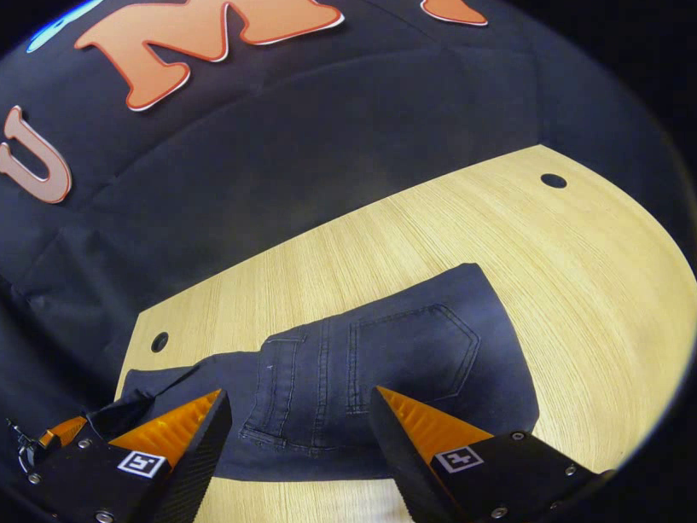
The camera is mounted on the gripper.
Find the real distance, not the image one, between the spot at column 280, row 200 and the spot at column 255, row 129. 15.8 centimetres.
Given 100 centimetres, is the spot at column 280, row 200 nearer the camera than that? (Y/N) Y.
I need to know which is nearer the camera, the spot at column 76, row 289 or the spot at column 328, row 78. The spot at column 328, row 78.
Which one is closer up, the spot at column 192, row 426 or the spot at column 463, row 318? The spot at column 192, row 426.
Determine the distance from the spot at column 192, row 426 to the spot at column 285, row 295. 34.6 centimetres.
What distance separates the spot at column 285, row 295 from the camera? 42.9 centimetres.
